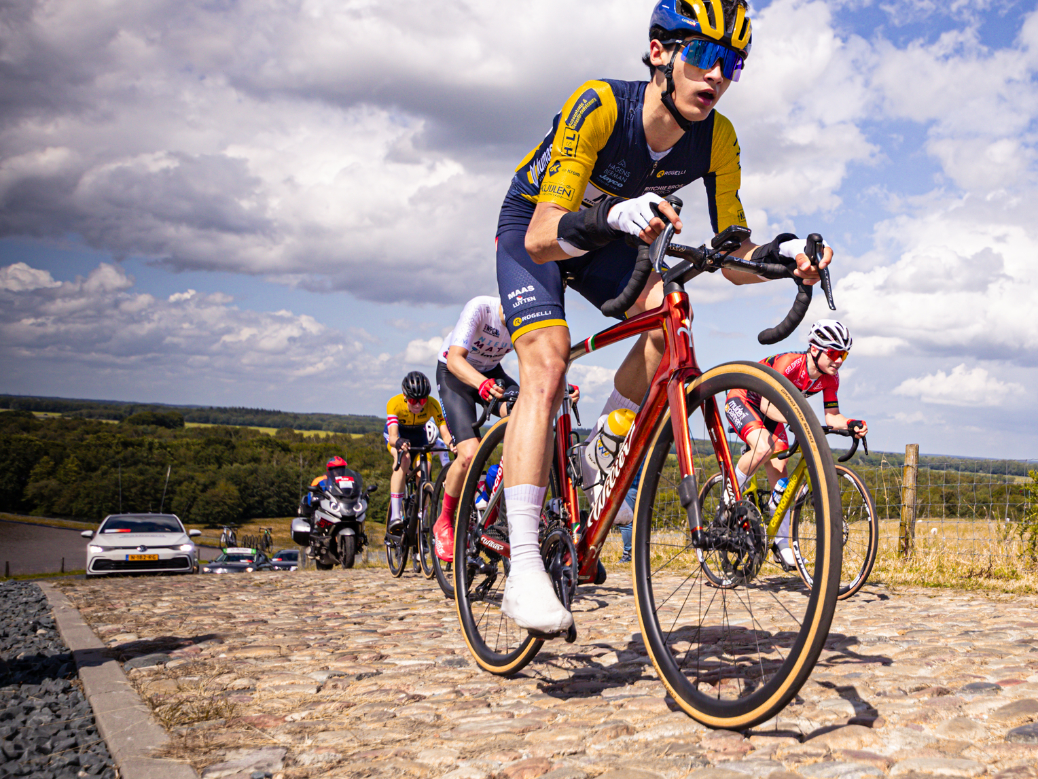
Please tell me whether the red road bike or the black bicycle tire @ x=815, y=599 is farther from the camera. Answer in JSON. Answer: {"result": "red road bike"}
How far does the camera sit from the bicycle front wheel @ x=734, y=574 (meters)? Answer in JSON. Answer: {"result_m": 2.07}
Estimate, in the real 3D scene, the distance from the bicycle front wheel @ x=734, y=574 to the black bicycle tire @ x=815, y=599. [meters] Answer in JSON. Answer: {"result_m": 0.28}
